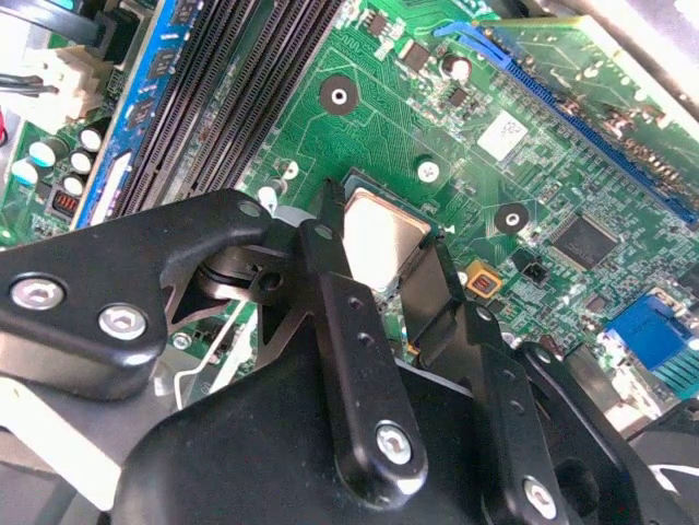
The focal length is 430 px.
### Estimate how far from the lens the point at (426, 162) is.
approx. 14.4 centimetres

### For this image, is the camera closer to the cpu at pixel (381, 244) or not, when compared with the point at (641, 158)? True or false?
false

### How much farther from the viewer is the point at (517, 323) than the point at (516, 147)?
approx. 3.6 centimetres

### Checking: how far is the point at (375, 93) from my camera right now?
approx. 13.5 centimetres

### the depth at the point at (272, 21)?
approx. 12.1 centimetres

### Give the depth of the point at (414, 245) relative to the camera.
approx. 15.4 centimetres

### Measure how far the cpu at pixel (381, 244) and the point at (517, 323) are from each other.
approx. 7.1 centimetres

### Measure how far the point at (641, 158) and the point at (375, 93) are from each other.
approx. 7.6 centimetres

